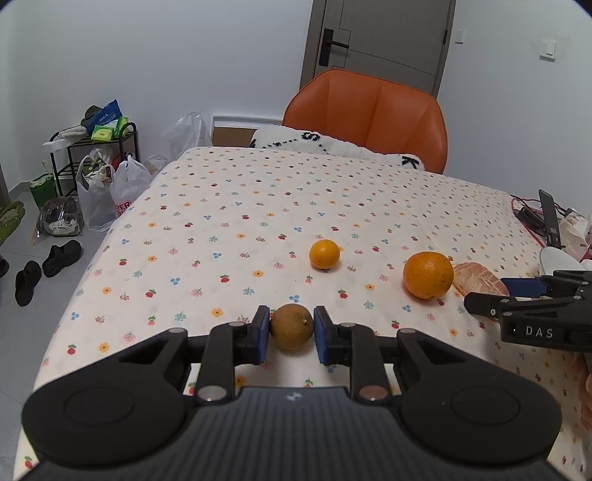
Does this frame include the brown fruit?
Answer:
Yes.
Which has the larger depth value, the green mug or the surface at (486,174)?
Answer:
Not in view.
